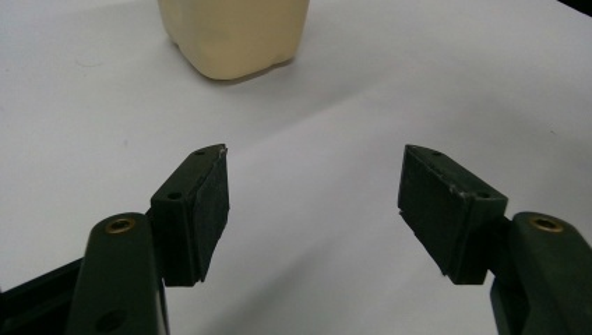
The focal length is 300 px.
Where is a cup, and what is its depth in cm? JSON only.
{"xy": [233, 35], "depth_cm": 17.6}
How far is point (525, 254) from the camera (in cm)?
6.1
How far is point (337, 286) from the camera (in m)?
0.142
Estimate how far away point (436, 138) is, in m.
0.213
